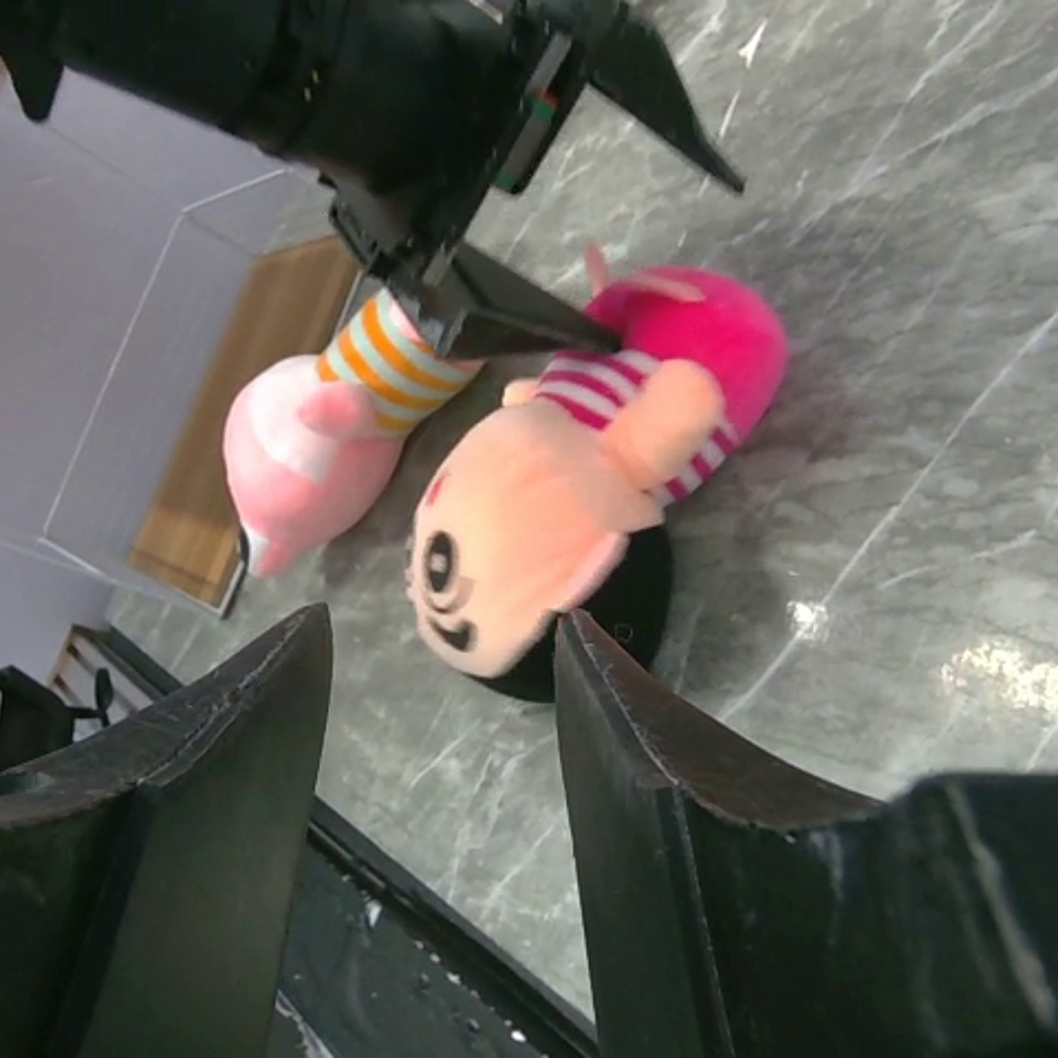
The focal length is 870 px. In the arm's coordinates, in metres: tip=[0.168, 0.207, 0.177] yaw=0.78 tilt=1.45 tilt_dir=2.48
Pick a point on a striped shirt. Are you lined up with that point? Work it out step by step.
Striped shirt: pixel (375, 353)
Spot straight below the gripper: (879, 792)
Offset right in the image ≈ -0.165 m
Offset up in the image ≈ 0.227 m
Image right, in the arm's axes = (cos(yaw), sin(yaw)) = (cos(0.78), sin(0.78)) = (0.711, 0.703)
Image up, in the arm's axes = (-sin(yaw), cos(yaw)) = (-0.703, 0.711)
Move = offset right × image right + offset up × image up = -0.165 × (0.711, 0.703) + 0.227 × (-0.703, 0.711) = (-0.277, 0.045) m
New position = tip + move = (0.168, 0.207) + (-0.277, 0.045) = (-0.109, 0.252) m
Length of the move = √((-0.277)² + 0.045²) = 0.281 m
Lined up (within 0.02 m)? 0.281 ≥ 0.02, so no
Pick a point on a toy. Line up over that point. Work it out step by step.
Toy: pixel (322, 424)
Spot straight below the gripper: (879, 792)
Offset right in the image ≈ -0.192 m
Offset up in the image ≈ 0.193 m
Image right, in the arm's axes = (cos(yaw), sin(yaw)) = (cos(0.78), sin(0.78)) = (0.711, 0.703)
Image up, in the arm's axes = (-sin(yaw), cos(yaw)) = (-0.703, 0.711)
Move = offset right × image right + offset up × image up = -0.192 × (0.711, 0.703) + 0.193 × (-0.703, 0.711) = (-0.272, 0.002) m
New position = tip + move = (0.168, 0.207) + (-0.272, 0.002) = (-0.104, 0.209) m
Length of the move = √((-0.272)² + 0.002²) = 0.272 m
Lined up already (within 0.02 m)? 0.272 ≥ 0.02, so no
